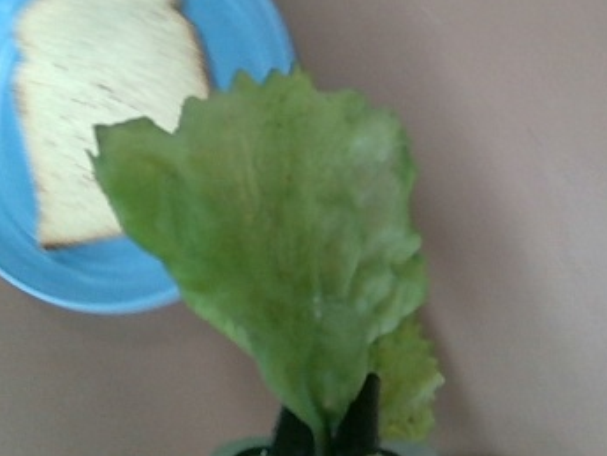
### I want to know how far the leaf at [282, 238] is from the camera. (in centimeters) Digits only.
15.0

### How far back from the lens is the surface at [518, 439] in centimeters? Digits only.
32.4

### Identify the one closer to the camera: the surface at [190, 395] or the surface at [307, 261].
surface at [307, 261]

